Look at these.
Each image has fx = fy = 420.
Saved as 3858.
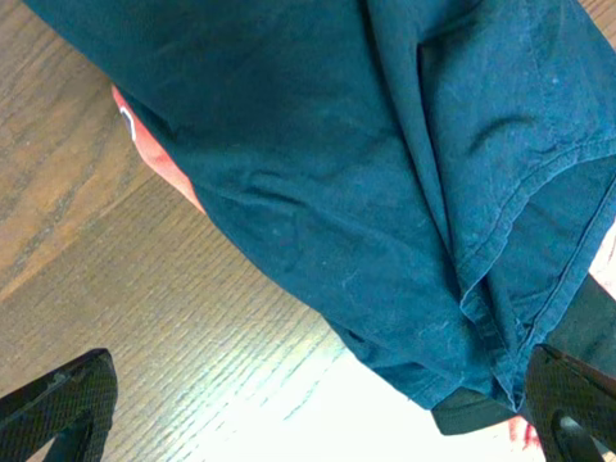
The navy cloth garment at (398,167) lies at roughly 22.4 centimeters from the camera.
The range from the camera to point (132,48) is 22.1 centimeters.
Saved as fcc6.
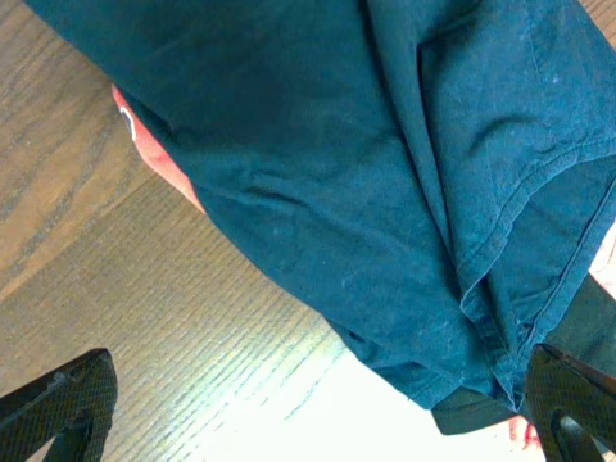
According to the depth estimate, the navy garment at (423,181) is 21.5 centimeters from the camera.
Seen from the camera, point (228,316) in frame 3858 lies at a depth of 25.2 centimeters.
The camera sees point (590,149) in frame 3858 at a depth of 25.0 centimeters.
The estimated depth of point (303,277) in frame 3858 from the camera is 22.6 centimeters.
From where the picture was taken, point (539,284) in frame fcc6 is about 24.4 centimeters away.
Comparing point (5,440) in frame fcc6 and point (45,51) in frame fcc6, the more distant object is point (45,51) in frame fcc6.
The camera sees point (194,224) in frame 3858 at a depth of 25.2 centimeters.
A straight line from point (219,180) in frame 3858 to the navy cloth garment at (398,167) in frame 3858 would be 9.6 centimeters long.
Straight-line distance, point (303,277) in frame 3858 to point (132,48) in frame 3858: 15.2 centimeters.
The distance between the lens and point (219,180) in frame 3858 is 21.9 centimeters.
